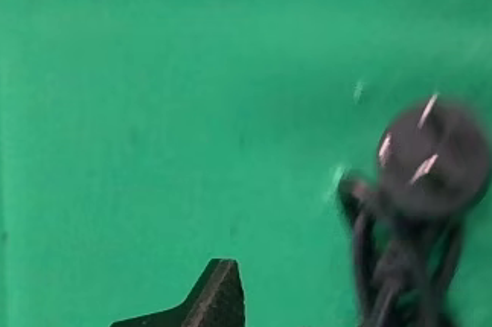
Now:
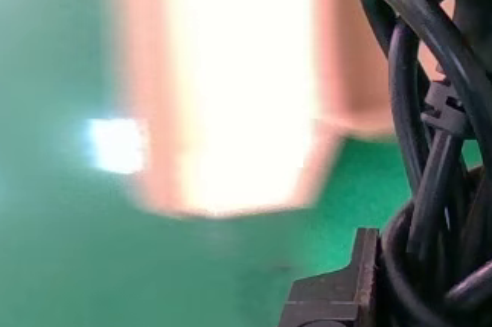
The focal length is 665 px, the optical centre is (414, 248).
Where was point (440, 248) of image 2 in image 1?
moved
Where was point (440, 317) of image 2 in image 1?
moved
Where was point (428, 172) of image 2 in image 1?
moved
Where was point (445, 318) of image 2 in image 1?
moved
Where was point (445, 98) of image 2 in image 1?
moved
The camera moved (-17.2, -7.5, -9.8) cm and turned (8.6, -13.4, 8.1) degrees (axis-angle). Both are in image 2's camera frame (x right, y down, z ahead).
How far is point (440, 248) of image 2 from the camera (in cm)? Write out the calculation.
Match in image 1: it moved, so can't triangulate
Depth by eye ≈ 14.7 cm
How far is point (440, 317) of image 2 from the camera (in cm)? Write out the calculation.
Match in image 1: it moved, so can't triangulate
Depth by eye ≈ 14.2 cm
